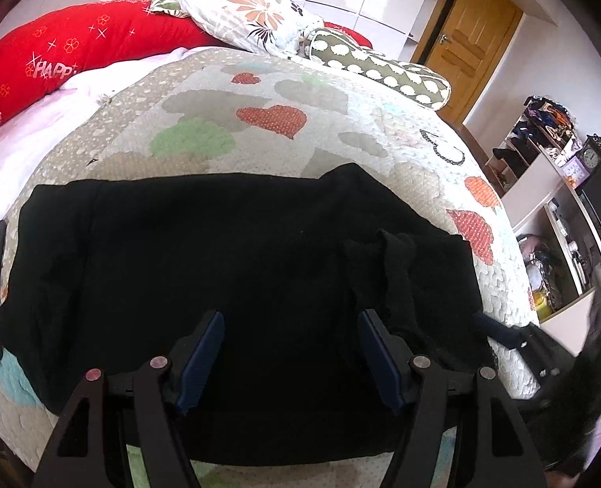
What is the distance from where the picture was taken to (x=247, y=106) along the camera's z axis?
289 mm

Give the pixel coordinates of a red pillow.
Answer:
(64,64)

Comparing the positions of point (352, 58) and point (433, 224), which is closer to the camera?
point (433, 224)

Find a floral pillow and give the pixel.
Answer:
(255, 12)

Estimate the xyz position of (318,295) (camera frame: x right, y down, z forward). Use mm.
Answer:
(11, 31, 148)

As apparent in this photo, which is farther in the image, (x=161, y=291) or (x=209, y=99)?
(x=209, y=99)

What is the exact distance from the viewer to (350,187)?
20.5 centimetres

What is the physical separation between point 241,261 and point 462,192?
0.324 metres

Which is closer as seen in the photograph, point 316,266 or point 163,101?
point 316,266

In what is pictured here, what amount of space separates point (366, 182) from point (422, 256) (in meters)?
0.080

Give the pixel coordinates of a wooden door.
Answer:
(473, 36)

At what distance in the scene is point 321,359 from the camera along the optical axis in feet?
0.414

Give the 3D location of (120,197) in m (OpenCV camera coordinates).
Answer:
(-0.120, -0.032, 0.130)

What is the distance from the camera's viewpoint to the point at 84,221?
11.3cm

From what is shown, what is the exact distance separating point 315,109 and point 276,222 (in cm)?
24.4

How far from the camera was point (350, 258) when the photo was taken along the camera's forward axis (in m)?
0.165

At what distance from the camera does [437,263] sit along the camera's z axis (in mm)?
187

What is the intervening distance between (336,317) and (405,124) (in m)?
0.388

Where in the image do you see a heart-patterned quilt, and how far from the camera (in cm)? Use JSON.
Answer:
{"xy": [262, 120], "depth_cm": 27.5}

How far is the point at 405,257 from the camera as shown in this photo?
16.4 cm

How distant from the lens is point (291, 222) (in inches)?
6.83

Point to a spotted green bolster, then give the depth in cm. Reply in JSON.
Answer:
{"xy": [382, 72], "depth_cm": 48.5}
